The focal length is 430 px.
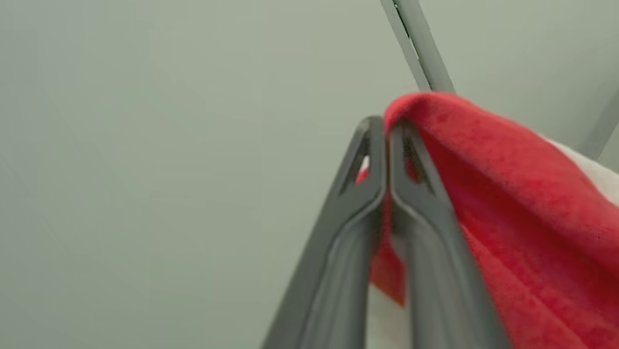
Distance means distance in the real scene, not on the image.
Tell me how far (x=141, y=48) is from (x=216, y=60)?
86 mm

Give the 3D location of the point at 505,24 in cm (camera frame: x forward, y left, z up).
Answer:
(84.9, -42.9, 32.6)

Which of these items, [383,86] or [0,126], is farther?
[383,86]

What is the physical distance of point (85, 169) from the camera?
47.9cm

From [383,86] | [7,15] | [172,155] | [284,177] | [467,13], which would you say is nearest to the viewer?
[7,15]

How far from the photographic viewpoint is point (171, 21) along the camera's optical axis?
0.506 m

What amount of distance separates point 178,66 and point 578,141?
39.30 inches

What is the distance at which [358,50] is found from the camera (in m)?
0.656

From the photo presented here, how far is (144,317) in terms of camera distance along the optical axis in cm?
52.3

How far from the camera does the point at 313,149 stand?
62.6 cm

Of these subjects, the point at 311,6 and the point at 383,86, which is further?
the point at 383,86

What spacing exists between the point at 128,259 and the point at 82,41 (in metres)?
0.237

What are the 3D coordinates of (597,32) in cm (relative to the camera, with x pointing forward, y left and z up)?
(107.1, -82.5, 39.7)

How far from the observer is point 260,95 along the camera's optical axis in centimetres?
57.4

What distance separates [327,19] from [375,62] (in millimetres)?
110

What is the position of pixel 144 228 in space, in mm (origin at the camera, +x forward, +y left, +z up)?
(514, 179, -57)

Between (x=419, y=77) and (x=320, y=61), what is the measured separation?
0.211 metres

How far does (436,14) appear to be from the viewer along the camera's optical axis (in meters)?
0.741

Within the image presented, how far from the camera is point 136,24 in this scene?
0.487 meters

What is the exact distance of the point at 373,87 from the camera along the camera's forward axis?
67.9 centimetres

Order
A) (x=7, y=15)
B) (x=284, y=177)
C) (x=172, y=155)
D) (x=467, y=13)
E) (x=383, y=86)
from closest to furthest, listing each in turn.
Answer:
(x=7, y=15), (x=172, y=155), (x=284, y=177), (x=383, y=86), (x=467, y=13)

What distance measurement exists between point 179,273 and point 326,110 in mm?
285

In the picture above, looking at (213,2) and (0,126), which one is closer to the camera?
(0,126)
